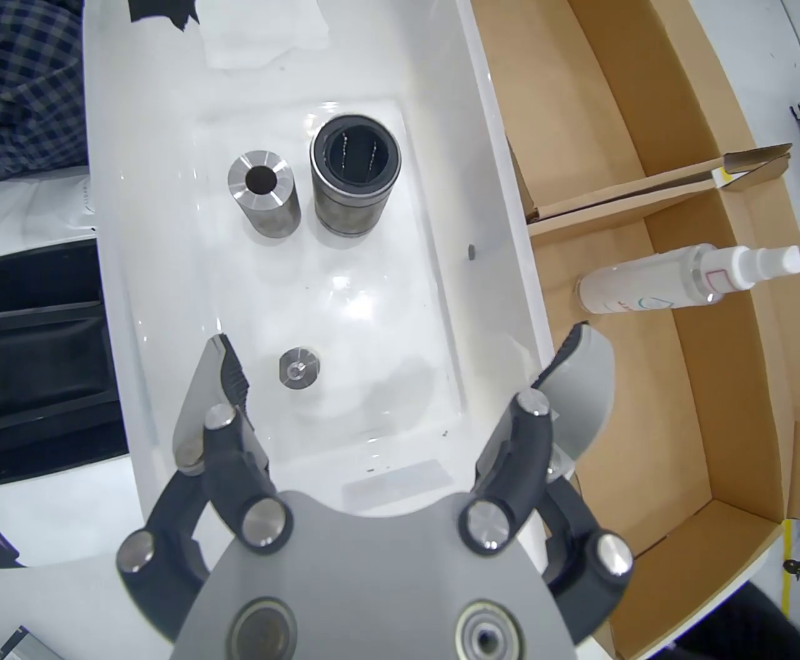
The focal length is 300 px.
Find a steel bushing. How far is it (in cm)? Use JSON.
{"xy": [262, 193], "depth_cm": 18.8}
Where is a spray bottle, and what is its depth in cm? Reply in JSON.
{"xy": [664, 288], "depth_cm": 18.8}
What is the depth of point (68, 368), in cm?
45.1
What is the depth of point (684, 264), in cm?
17.5
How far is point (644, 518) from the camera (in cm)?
26.0
